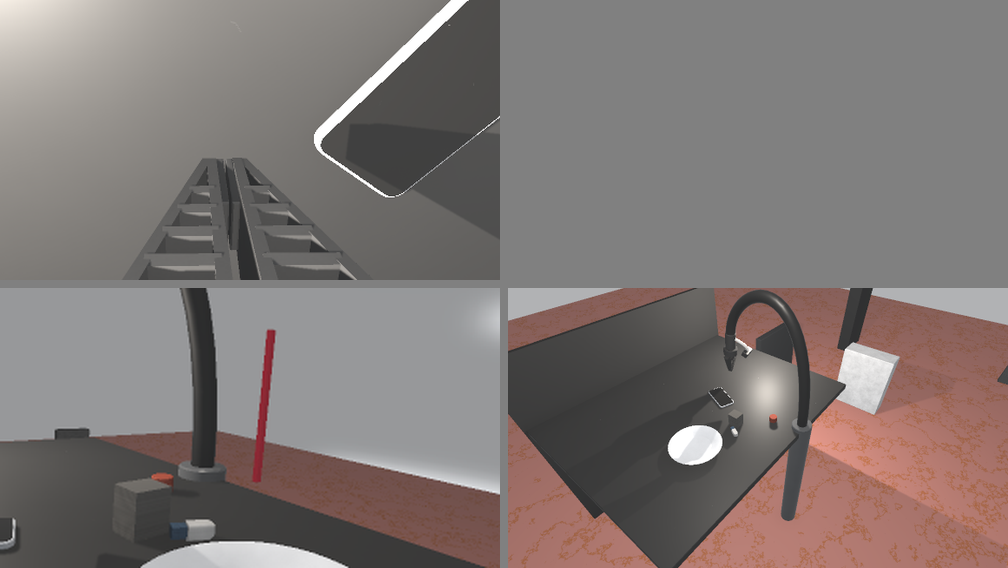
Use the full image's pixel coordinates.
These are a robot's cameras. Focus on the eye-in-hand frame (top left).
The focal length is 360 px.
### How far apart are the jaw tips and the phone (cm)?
About 14.2 cm.

